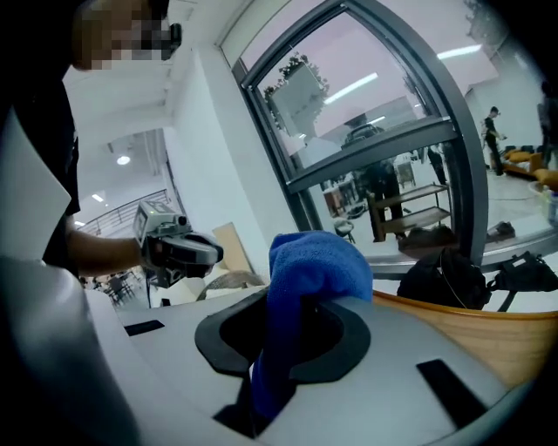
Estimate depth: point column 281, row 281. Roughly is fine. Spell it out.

eighty-four millimetres

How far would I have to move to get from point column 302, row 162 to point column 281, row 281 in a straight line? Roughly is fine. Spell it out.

seven hundred sixty-five millimetres

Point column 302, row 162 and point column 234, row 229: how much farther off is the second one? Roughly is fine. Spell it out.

two hundred millimetres

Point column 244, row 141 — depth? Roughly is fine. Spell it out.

six hundred eighty millimetres

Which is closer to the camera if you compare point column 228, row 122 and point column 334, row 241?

point column 334, row 241

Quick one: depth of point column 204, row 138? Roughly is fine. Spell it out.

seven hundred twenty-one millimetres

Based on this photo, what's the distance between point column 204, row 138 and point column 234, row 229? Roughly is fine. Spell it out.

six hundred seventy-three millimetres

